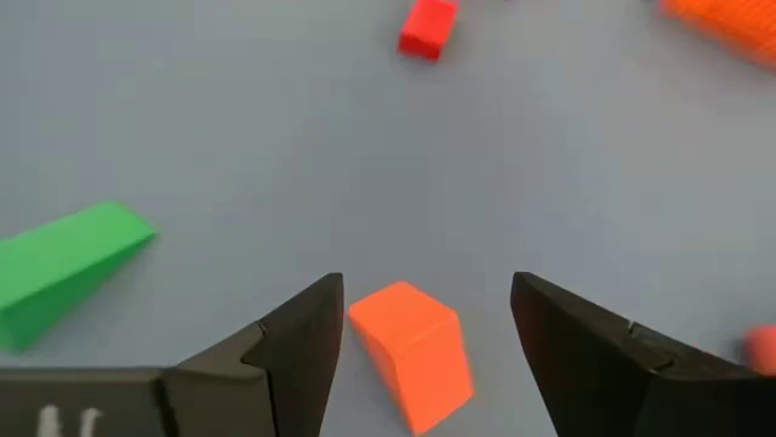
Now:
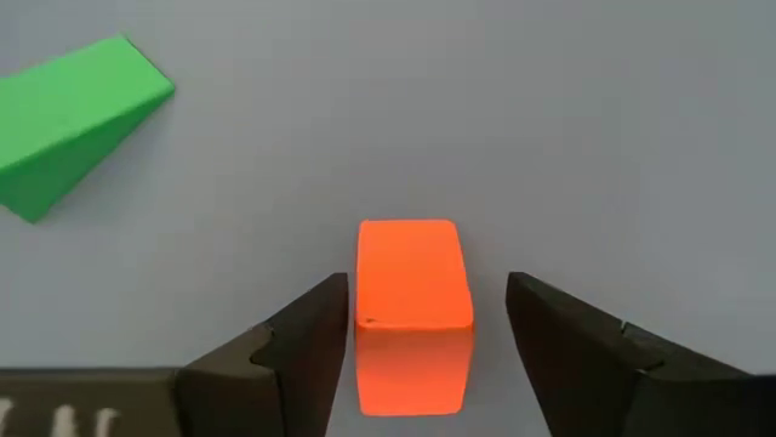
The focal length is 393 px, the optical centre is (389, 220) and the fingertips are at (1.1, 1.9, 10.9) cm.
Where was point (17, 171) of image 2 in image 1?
[17, 307]
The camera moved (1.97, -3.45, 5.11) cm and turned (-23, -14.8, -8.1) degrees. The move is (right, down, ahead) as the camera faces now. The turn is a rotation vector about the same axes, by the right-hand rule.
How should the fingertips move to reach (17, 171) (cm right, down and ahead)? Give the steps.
In image 1: (17, 307)
Lens distortion: small
With the camera's turn undone = (17, 307) rotated by (23, 14.8, 8.1) degrees = (174, 107)
Disparity in x = 174 − 17 = 157 px
Pixels from centre = 174 − 389 = -215 px
Depth = (focal length × move right − pixels from centre × move ahead) ÷ disparity = (393 × 1.97 − (-215) × 5.11) ÷ 157 = (774.21 − (-1098.65)) ÷ 157 = 1872.86 ÷ 157 = 11.9 cm
Right of the camera = (x − centre x) × depth ÷ focal length = (17 − 389) × 11.9 ÷ 393 = -11.3 cm
Down from the camera = (y − centre y) × depth ÷ focal length = (171 − 220) × 11.9 ÷ 393 = -1.5 cm
From the fingertips = (right, down, depth) − fingertips = (-11.3, -1.5, 11.9) − (1.1, 1.9, 10.9) = (-12.4, -3.4, 1.0) cm
Would the fingertips close on that exact spot? no
